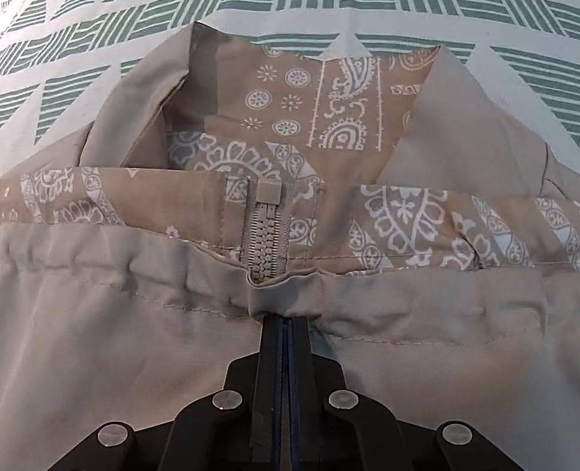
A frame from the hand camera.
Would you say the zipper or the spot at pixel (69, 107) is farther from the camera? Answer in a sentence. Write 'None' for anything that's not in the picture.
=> Of the pair the zipper and the spot at pixel (69, 107), the one farther out is the spot at pixel (69, 107).
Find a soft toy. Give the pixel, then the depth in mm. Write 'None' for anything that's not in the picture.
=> None
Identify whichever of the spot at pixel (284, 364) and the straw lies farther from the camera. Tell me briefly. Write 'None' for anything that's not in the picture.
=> None
